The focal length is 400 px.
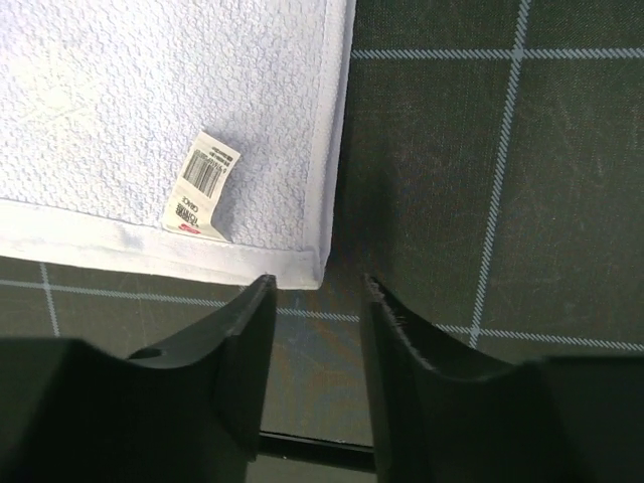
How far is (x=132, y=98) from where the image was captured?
0.17 m

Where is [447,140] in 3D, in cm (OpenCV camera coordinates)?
(4.7, -3.8, 14.8)

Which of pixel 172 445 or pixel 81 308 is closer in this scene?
pixel 172 445

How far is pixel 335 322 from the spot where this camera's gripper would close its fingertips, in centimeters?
3.6

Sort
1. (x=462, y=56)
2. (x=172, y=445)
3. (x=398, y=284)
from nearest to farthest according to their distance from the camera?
(x=172, y=445), (x=462, y=56), (x=398, y=284)

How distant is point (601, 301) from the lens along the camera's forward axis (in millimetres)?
154

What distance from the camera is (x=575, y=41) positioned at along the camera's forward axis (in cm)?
13.1

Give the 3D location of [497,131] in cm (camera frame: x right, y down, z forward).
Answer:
(6.4, -4.0, 14.4)

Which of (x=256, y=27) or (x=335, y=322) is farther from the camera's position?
(x=335, y=322)

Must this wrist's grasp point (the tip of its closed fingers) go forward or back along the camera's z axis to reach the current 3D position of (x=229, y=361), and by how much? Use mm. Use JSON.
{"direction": "back", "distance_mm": 73}

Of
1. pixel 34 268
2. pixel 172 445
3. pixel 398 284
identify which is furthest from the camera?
pixel 34 268

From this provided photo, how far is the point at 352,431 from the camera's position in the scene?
0.19 m

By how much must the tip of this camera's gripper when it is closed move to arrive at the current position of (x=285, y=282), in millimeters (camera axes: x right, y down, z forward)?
(-14, 0, 24)

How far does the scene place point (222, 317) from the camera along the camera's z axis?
0.10 m

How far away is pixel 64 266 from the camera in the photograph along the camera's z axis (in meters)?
0.20

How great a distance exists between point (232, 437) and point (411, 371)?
0.04 metres

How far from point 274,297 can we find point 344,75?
86 mm

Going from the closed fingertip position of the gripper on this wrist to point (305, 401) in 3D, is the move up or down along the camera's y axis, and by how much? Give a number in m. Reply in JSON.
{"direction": "down", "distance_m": 0.062}

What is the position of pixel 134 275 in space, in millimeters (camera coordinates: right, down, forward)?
(-92, 17, 191)

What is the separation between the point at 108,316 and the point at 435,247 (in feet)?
0.54

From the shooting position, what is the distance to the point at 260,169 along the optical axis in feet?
0.54

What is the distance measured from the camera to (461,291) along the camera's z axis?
0.16m

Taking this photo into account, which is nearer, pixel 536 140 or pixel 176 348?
pixel 176 348

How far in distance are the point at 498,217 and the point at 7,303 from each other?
0.823 ft

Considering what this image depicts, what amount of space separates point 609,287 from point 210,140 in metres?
0.17

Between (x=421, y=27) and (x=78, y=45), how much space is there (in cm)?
13.9

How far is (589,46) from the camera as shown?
0.430 ft
